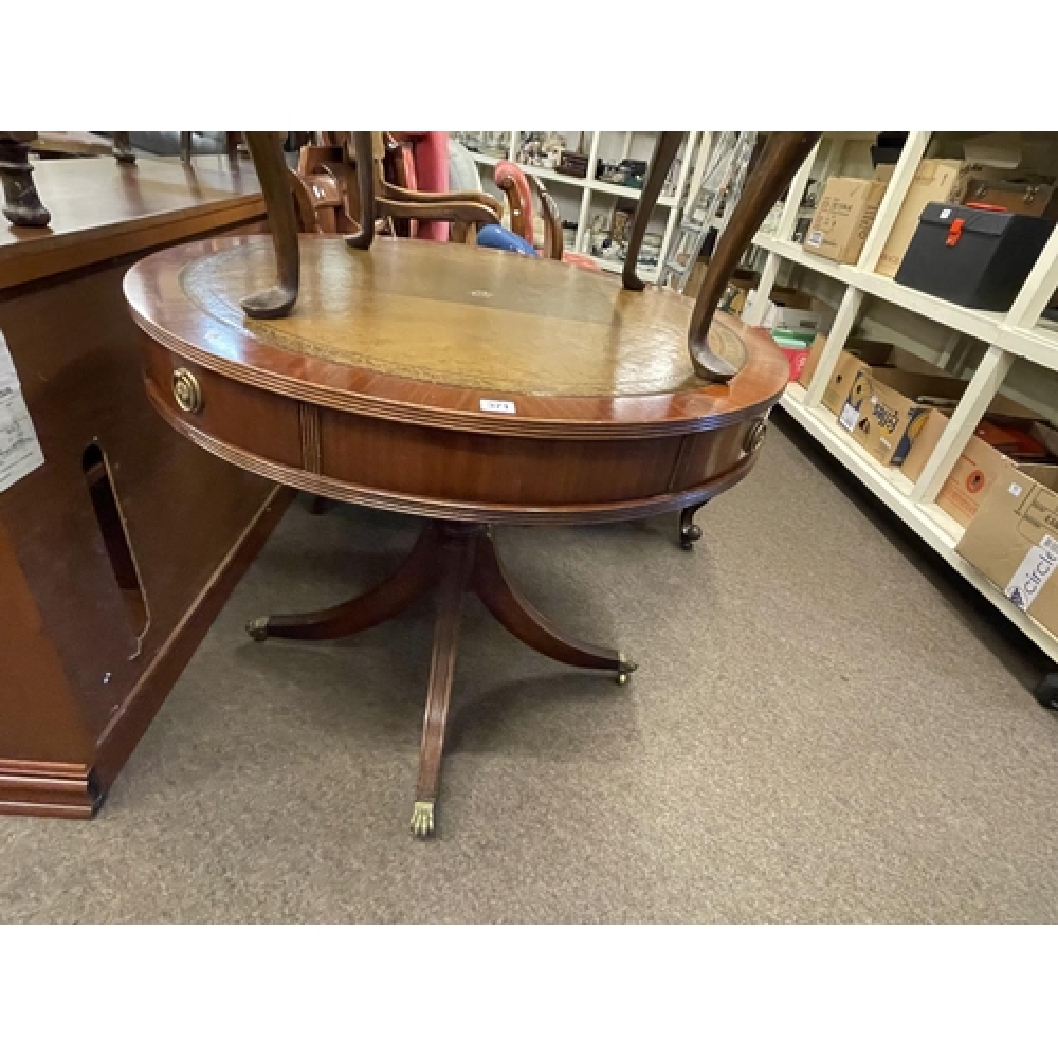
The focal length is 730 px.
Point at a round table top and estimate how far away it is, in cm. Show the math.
Position in the image: (455, 337)
Edges: (125, 293), (786, 375)
Span in the image = sqrt((786 - 125)**2 + (375 - 293)**2) = 666 px
Real span ~ 106.3 cm
Depth = focal length * real span / span in the image = 730 * 106.3 / 666 = 116.5 cm
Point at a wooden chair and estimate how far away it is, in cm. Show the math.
Position in the image: (384, 189)
Edges: (301, 157), (498, 223)
Span in the image = sqrt((498 - 301)**2 + (223 - 157)**2) = 208 px
Real span ~ 61.6 cm
Depth = focal length * real span / span in the image = 730 * 61.6 / 208 = 216.2 cm
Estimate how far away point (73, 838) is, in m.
1.40
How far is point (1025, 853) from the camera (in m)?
1.64
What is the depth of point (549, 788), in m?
1.61
